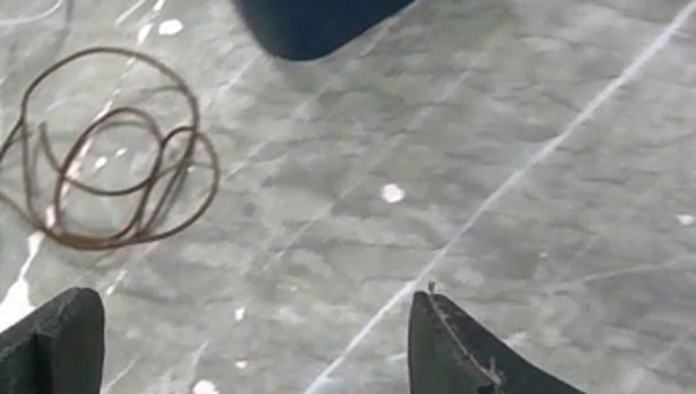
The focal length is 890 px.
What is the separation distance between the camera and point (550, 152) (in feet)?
1.030

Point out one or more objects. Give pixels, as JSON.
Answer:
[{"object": "dark cable", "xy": [101, 158]}]

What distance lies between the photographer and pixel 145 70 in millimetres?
343

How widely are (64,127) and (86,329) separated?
0.727ft

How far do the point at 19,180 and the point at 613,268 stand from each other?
22.0 cm

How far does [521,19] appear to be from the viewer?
0.330m

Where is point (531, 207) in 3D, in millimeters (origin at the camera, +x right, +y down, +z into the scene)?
(62, 4, 309)

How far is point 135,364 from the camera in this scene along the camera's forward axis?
309mm

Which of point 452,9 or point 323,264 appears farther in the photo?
point 452,9

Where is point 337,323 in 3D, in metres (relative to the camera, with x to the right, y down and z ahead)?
(-0.004, 0.044, 0.305)

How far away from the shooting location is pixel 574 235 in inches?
11.99

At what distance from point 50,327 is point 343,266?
0.643 feet

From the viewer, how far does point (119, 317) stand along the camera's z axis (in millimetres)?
315

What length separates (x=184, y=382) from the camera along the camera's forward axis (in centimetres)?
30.5

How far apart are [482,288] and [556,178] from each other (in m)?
0.046

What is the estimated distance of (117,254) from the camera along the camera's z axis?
1.057 ft

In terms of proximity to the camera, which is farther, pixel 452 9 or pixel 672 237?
pixel 452 9
